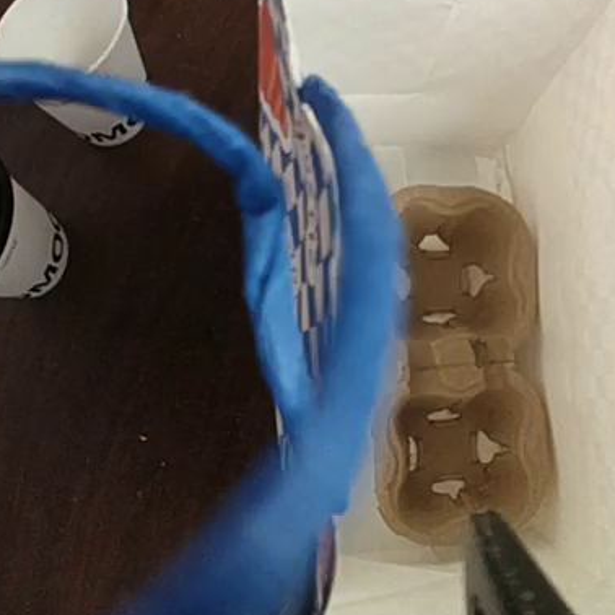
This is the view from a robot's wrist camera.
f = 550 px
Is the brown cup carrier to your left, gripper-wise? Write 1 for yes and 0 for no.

0

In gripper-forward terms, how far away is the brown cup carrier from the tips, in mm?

about 199 mm

